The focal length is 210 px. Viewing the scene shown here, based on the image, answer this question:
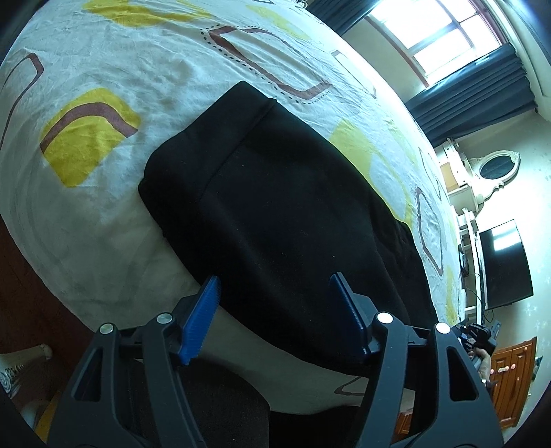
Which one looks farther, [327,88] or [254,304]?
[327,88]

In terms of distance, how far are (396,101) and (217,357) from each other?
1364 millimetres

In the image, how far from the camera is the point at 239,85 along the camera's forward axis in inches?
6.28

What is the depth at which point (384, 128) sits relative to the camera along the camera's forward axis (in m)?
0.49

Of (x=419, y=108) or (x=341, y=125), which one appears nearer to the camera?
(x=341, y=125)

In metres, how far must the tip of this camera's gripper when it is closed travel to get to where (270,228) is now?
0.03

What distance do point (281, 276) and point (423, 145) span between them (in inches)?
49.39

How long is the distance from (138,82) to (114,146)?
79 mm

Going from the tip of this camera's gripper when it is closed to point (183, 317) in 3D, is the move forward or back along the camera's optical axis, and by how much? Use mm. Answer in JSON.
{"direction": "back", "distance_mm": 57}

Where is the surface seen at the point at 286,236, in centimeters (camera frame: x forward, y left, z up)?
(14.2, -0.8, -0.9)

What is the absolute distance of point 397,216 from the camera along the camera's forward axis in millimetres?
328

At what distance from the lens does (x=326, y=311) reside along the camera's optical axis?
139 millimetres

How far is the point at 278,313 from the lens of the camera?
12.2 cm

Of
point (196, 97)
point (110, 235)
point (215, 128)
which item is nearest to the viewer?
point (110, 235)

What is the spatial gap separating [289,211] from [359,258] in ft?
0.26

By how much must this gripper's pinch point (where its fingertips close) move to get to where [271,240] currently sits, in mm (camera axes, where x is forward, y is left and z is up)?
(5, 2, 24)

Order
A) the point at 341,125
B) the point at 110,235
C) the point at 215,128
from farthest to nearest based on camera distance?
the point at 341,125
the point at 215,128
the point at 110,235

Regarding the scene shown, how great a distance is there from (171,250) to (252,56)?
29.3 centimetres

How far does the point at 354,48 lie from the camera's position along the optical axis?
75.84 inches

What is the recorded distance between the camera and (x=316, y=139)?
18.9 centimetres

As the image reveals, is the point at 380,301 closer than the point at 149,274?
No

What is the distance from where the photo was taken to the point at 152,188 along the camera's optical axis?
0.353ft

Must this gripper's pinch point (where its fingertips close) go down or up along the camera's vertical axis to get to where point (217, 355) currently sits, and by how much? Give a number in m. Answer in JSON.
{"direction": "down", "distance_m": 0.068}

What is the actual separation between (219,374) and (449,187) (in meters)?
2.69

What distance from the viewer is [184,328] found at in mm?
67

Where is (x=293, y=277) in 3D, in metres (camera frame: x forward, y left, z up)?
(0.135, -0.012, -0.036)

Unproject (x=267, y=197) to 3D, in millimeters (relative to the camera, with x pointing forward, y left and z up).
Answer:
(144, 6, 17)
